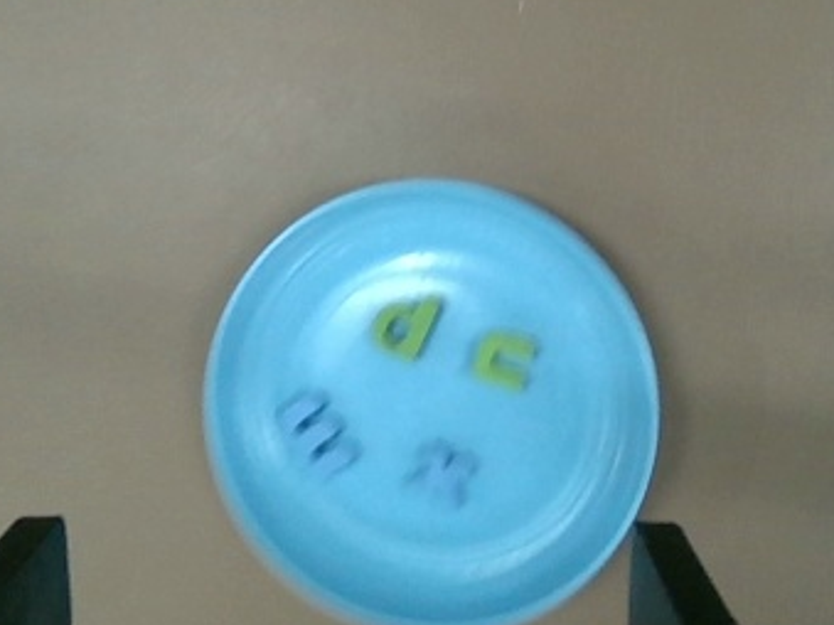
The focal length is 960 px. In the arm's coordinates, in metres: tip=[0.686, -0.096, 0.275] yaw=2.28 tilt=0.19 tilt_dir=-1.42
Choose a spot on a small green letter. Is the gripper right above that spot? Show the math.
Small green letter: pixel (404, 326)
Spot straight below the gripper: (484, 359)
Offset right in the image ≈ -0.037 m
Offset up in the image ≈ 0.014 m
Image right, in the arm's axes = (cos(yaw), sin(yaw)) = (cos(2.28), sin(2.28)) = (-0.651, 0.759)
Image up, in the arm's axes = (-sin(yaw), cos(yaw)) = (-0.759, -0.651)
Move = offset right · image right + offset up · image up = -0.037 · (-0.651, 0.759) + 0.014 · (-0.759, -0.651) = (0.013, -0.037) m
Target = tip + move = (0.686, -0.096) + (0.013, -0.037) = (0.699, -0.133) m
Length of the move = √(0.013² + (-0.037)²) = 0.039 m
Lined up (within 0.02 m)? 0.039 ≥ 0.02, so no
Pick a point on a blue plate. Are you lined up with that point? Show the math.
Blue plate: pixel (431, 387)
Spot straight below the gripper: (484, 359)
Offset right in the image ≈ -0.025 m
Offset up in the image ≈ -0.013 m
Image right, in the arm's axes = (cos(yaw), sin(yaw)) = (cos(2.28), sin(2.28)) = (-0.651, 0.759)
Image up, in the arm's axes = (-sin(yaw), cos(yaw)) = (-0.759, -0.651)
Move = offset right · image right + offset up · image up = -0.025 · (-0.651, 0.759) + (-0.013) · (-0.759, -0.651) = (0.026, -0.011) m
Target = tip + move = (0.686, -0.096) + (0.026, -0.011) = (0.712, -0.107) m
Length of the move = √(0.026² + (-0.011)²) = 0.028 m
Lined up (within 0.02 m)? 0.028 ≥ 0.02, so no
